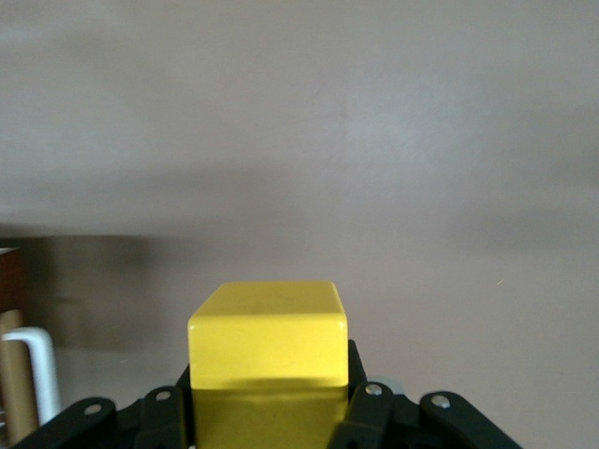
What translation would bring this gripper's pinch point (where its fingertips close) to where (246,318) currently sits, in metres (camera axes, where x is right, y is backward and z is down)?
(-0.008, 0.042, -0.029)

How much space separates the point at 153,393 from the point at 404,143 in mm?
435

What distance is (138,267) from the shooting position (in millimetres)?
500

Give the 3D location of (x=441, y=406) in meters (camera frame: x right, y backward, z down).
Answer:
(0.040, -0.103, 0.052)

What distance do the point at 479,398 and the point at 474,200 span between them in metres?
0.31

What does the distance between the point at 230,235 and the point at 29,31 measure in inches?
13.70

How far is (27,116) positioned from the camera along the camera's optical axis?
0.46m

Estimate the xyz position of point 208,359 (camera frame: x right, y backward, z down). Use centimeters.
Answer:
(-3.1, -11.8, 4.4)

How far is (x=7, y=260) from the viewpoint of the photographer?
0.39m

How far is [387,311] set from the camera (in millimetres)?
521

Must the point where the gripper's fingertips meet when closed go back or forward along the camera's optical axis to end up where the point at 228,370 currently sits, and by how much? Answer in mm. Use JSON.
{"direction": "back", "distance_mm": 45}

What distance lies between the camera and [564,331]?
53.4 cm

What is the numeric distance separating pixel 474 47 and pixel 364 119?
164 millimetres

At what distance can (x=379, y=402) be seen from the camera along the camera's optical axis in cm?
10.9

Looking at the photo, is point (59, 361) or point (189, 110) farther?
point (59, 361)

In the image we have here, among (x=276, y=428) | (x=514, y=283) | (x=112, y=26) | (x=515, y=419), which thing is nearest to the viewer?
(x=276, y=428)

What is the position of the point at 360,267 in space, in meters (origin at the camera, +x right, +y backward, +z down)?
(0.082, -0.507, 0.057)

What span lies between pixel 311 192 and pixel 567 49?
0.37 meters

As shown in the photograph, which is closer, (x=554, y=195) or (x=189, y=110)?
(x=189, y=110)

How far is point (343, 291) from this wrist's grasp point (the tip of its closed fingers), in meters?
0.36

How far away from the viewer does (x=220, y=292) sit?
6.05 inches

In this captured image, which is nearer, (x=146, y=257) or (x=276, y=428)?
(x=276, y=428)

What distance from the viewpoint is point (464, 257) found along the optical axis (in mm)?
508

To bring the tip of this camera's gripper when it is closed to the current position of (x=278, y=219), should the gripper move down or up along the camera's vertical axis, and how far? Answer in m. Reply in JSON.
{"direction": "up", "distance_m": 0.069}

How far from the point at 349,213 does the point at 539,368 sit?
1.251 feet

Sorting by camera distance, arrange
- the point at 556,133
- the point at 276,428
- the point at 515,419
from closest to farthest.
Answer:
the point at 276,428 < the point at 556,133 < the point at 515,419

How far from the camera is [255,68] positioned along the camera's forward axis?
0.45 meters
